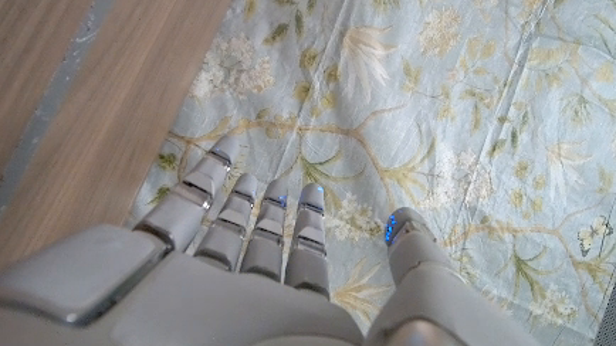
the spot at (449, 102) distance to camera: 579 mm
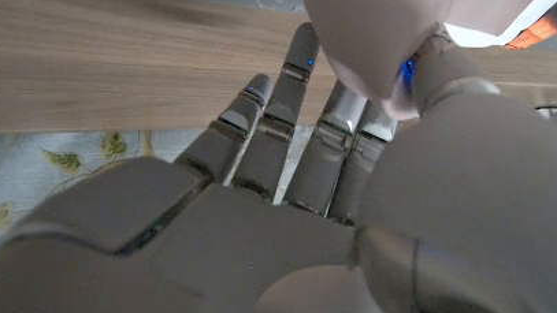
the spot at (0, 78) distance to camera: 254 mm
